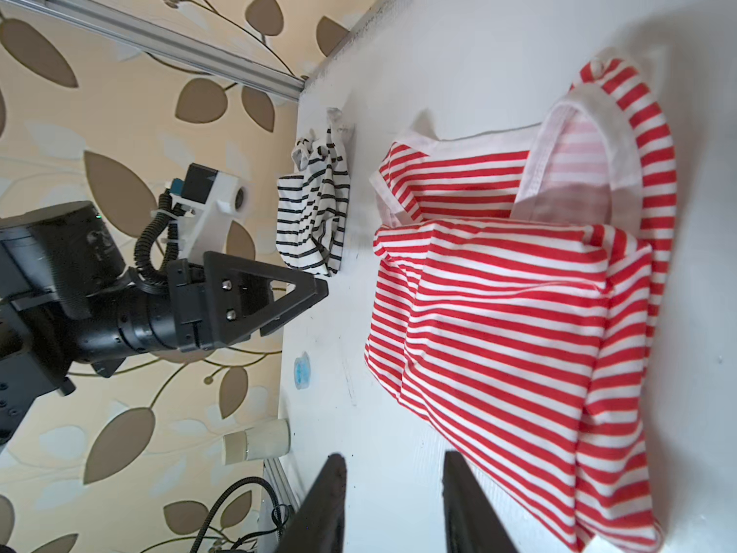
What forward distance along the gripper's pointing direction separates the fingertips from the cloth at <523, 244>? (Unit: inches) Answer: 4.1 inches.
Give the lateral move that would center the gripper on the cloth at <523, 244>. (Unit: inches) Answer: Right 2.9 inches.
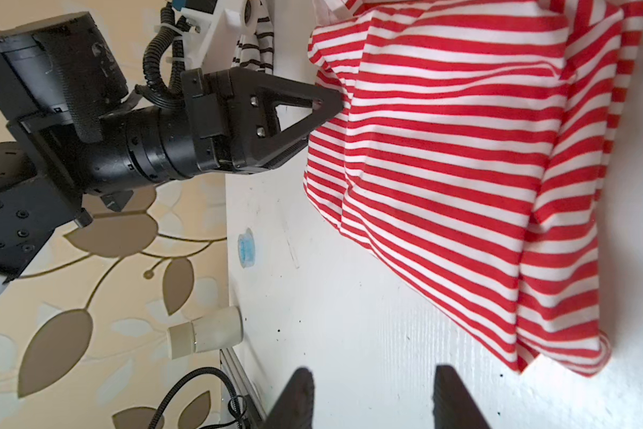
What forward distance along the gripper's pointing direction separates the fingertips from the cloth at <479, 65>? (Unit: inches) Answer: 4.1 inches.
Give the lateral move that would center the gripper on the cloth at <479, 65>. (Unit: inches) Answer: Right 2.0 inches.
